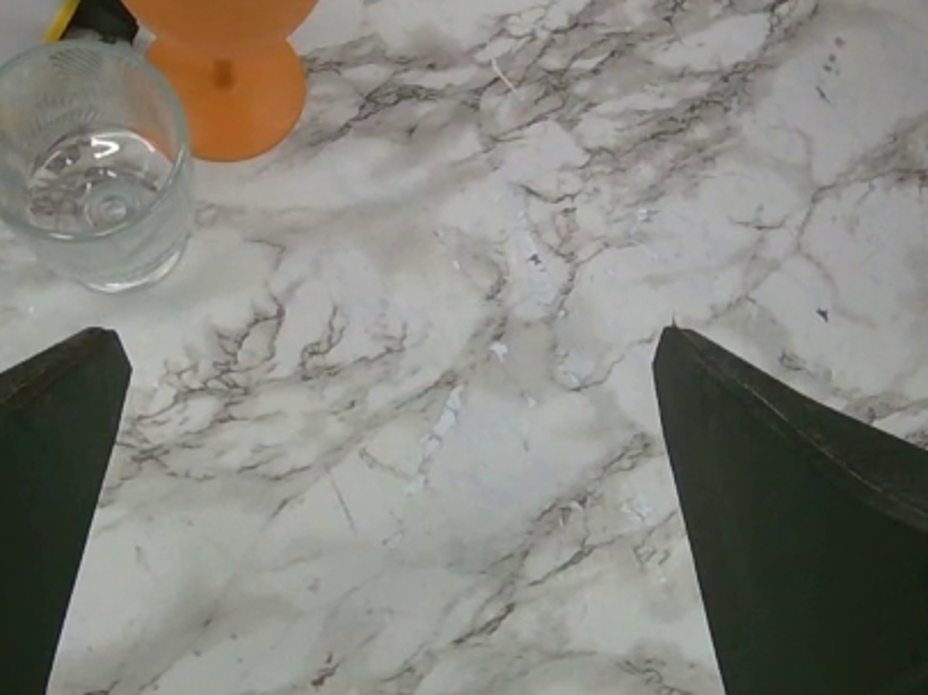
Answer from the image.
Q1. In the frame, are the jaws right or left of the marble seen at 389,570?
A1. right

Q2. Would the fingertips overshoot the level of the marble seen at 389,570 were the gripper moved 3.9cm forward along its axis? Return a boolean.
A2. false

